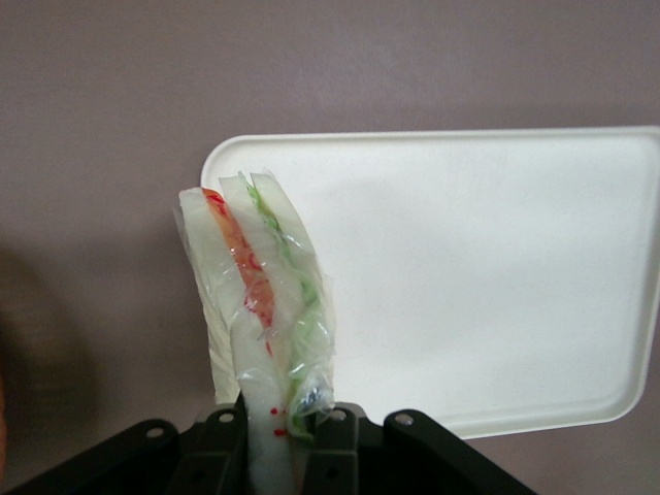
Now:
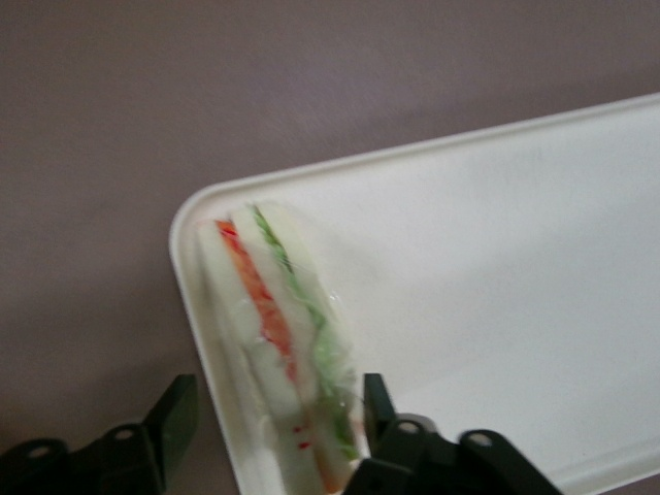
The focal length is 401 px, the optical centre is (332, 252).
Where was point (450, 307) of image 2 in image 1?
[409, 267]
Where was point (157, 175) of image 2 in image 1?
[200, 119]
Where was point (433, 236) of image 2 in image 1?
[406, 208]
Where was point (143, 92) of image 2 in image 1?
[200, 51]
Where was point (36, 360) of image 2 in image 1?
[85, 245]
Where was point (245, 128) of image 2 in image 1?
[275, 95]
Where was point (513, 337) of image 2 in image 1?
[455, 301]
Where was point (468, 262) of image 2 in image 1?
[431, 234]
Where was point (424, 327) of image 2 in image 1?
[386, 278]
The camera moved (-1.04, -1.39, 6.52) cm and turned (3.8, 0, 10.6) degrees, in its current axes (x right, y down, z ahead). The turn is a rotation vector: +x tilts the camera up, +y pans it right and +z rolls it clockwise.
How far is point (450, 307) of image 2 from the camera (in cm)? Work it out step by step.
In image 1: (409, 267)
Lens distortion: small
With the camera's turn undone = (409, 267) rotated by (-3.8, 0, -10.6) degrees = (413, 279)
Disparity in x = 413 - 450 = -37 px
Pixels from centre = 413 - 332 = 81 px
Depth = (focal length * move right - pixels from centre * move ahead) / disparity = (401 * (-1.04) - 81 * 6.52) / (-37) = (-417.04 - 528.12) / (-37) = -945.16 / (-37) = 25.5 cm
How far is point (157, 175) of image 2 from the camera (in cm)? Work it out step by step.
In image 1: (200, 119)
Lens distortion: small
With the camera's turn undone = (200, 119) rotated by (-3.8, 0, -10.6) degrees = (183, 174)
Disparity in x = 183 - 157 = 26 px
Pixels from centre = 183 - 332 = -149 px
Depth = (focal length * move right - pixels from centre * move ahead) / disparity = (401 * (-1.04) - (-149) * 6.52) / 26 = (-417.04 - (-971.48)) / 26 = 554.44 / 26 = 21.3 cm
